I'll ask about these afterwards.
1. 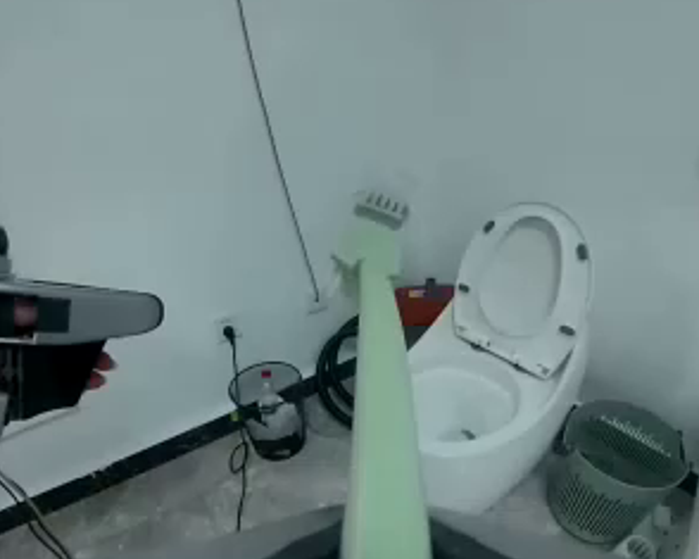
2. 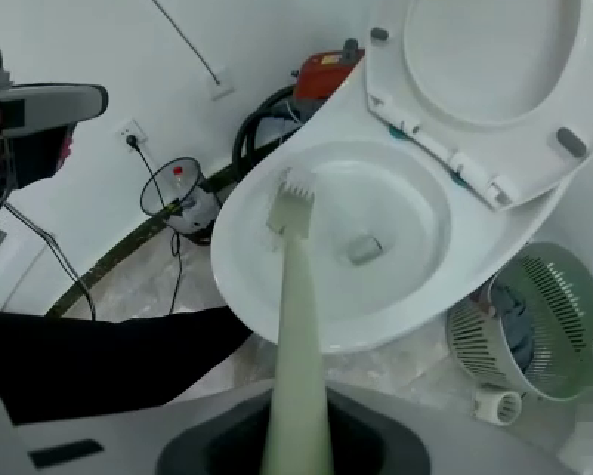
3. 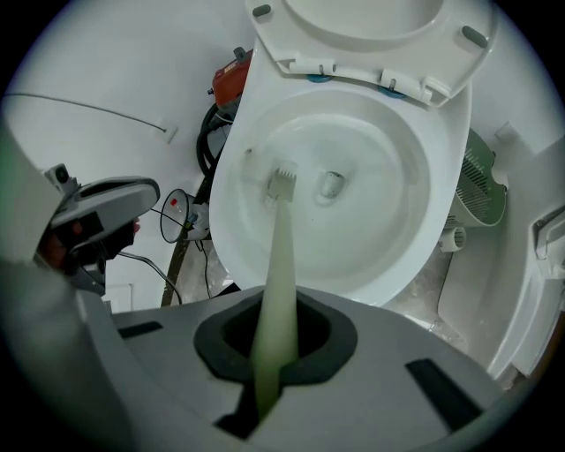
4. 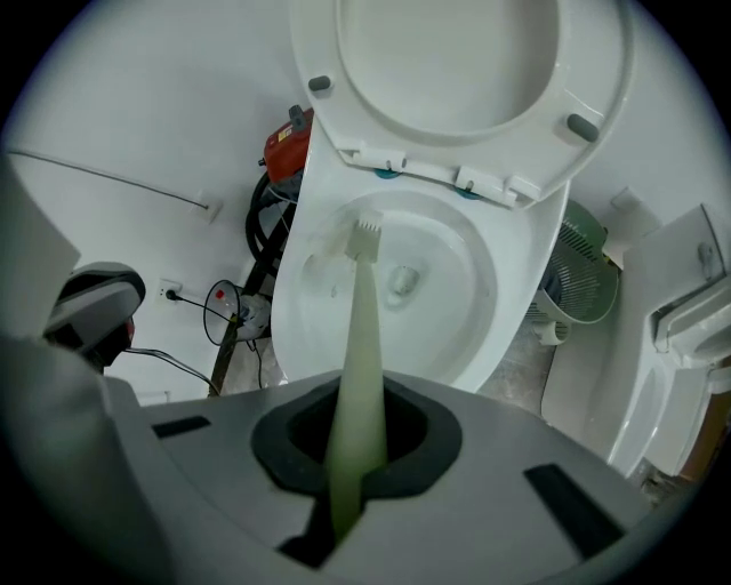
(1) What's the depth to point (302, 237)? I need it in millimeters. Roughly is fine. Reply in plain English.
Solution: The picture puts point (302, 237) at a depth of 293 mm.
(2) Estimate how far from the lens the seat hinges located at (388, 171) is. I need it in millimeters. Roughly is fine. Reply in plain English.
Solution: In camera coordinates, the seat hinges located at (388, 171) have a depth of 262 mm.
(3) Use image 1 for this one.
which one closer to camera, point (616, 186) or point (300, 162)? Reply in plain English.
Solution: Looking at point (616, 186) and point (300, 162), what sits nearer the lens is point (616, 186).
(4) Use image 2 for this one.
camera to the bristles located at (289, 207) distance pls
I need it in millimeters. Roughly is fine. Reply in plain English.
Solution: The picture puts the bristles located at (289, 207) at a depth of 292 mm.
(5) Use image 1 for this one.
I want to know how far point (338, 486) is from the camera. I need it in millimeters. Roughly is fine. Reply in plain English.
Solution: The depth at point (338, 486) is 1027 mm.
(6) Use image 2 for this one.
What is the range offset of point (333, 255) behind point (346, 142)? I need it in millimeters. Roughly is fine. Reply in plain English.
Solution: Taking point (346, 142) as the reference, point (333, 255) is farther away by 96 mm.
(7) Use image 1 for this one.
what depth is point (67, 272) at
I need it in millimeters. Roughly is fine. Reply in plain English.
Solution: Point (67, 272) lies at roughly 868 mm from the camera.
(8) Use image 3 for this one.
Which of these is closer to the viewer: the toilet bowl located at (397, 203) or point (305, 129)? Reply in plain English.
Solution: Looking at the toilet bowl located at (397, 203) and point (305, 129), the camera sits closer to the toilet bowl located at (397, 203).
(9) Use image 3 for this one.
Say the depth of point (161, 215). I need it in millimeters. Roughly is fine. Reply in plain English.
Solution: Point (161, 215) has a depth from the camera of 518 mm.
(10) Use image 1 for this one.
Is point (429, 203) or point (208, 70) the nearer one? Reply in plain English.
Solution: Of the two, point (429, 203) and point (208, 70), the one nearest the camera is point (208, 70).
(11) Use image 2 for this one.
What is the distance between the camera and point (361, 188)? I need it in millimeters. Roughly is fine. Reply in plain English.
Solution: Point (361, 188) is at a depth of 479 mm.
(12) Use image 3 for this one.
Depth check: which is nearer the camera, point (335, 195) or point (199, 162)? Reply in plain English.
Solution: Measured from the camera, the closer of point (335, 195) and point (199, 162) is point (335, 195).
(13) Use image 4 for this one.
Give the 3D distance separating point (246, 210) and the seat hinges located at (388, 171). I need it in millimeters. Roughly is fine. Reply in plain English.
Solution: The distance from point (246, 210) to the seat hinges located at (388, 171) is 643 mm.
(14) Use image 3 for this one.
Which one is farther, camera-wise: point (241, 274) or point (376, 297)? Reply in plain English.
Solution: Of the pair point (241, 274) and point (376, 297), the one farther out is point (241, 274).
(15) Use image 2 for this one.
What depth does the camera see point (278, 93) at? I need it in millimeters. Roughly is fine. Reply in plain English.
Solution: Point (278, 93) is at a depth of 807 mm.
